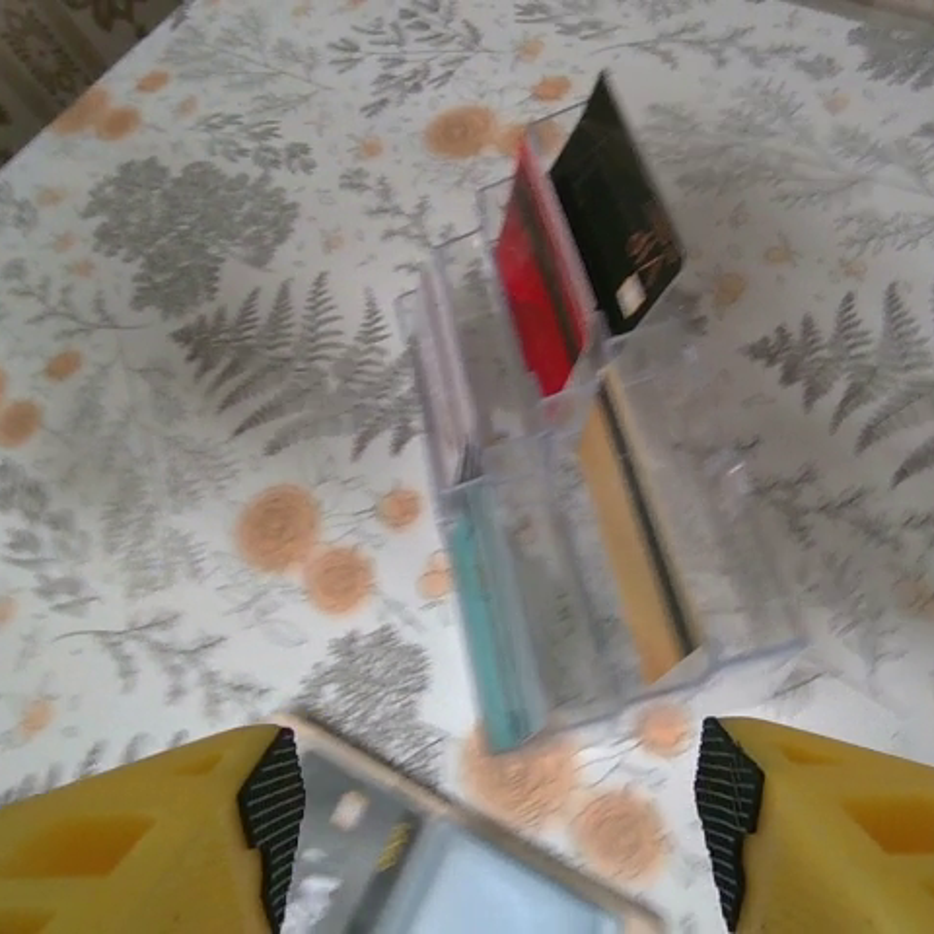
I need to move sideways to line up with the thin card @ (629, 244), and the move is 4.4 cm right.
Seen from the camera, the thin card @ (629, 244) lies at a depth of 23.9 cm.
